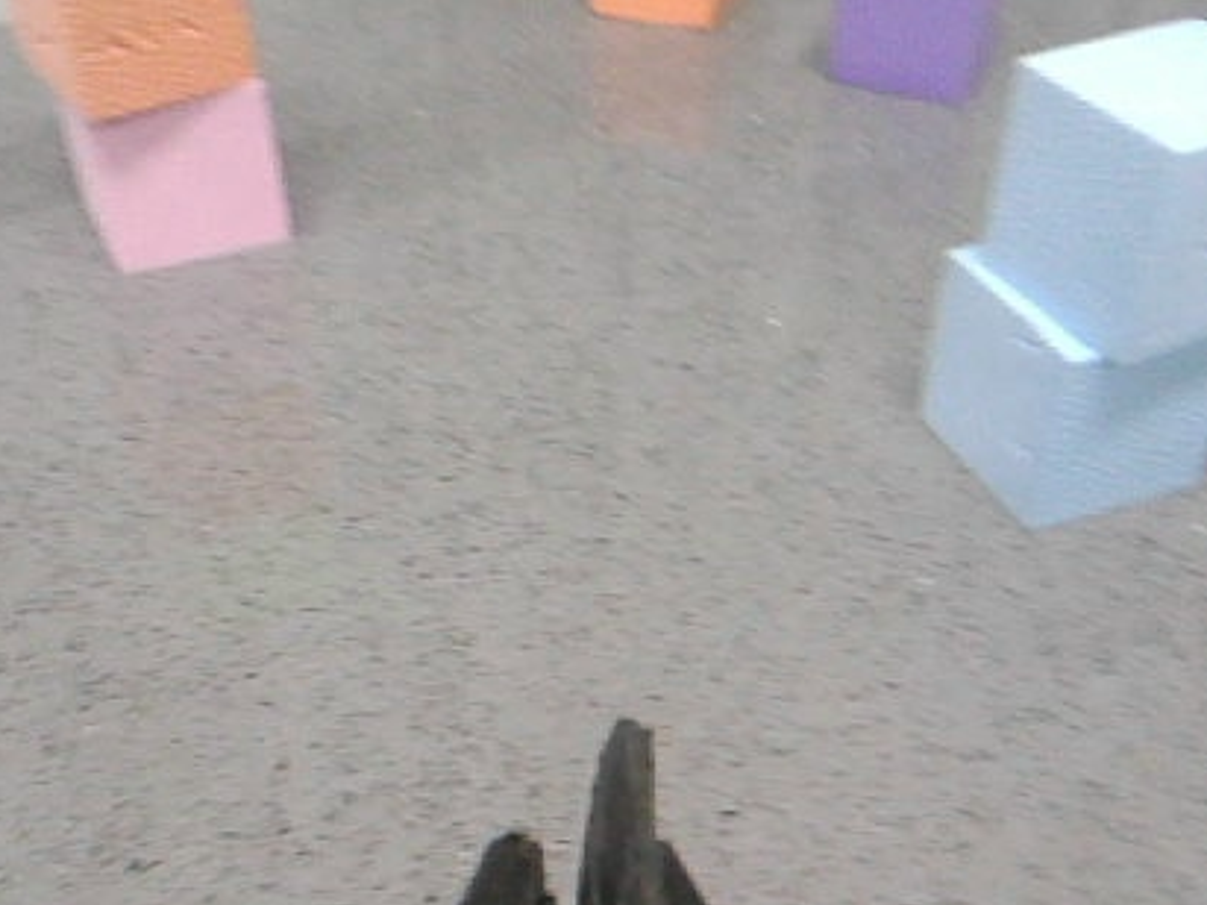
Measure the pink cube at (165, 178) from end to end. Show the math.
True span ≈ 6.9 cm
Opposite edges: (83, 193), (277, 159)
Span in pixels = √((277 - 83)² + (193 - 159)²) = 197 px
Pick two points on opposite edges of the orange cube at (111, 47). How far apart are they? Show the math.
True span ≈ 7.8 cm
Opposite edges: (22, 47), (254, 47)
Span in pixels = 254 - 22 = 232 px
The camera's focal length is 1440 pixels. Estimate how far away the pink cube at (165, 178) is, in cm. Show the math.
Depth = focal length × true span / span in pixels = 1440 × 6.9 / 197 = 50.4 cm
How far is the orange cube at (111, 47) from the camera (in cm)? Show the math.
Depth = focal length × true span / span in pixels = 1440 × 7.8 / 232 = 48.4 cm
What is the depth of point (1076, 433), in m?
0.393
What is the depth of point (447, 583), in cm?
39.8
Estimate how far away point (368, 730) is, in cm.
35.8
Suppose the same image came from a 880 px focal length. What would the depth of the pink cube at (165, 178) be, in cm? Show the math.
Depth = focal length × true span / span in pixels = 880 × 6.9 / 197 = 30.8 cm
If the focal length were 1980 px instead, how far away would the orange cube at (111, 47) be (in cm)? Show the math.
Depth = focal length × true span / span in pixels = 1980 × 7.8 / 232 = 66.6 cm
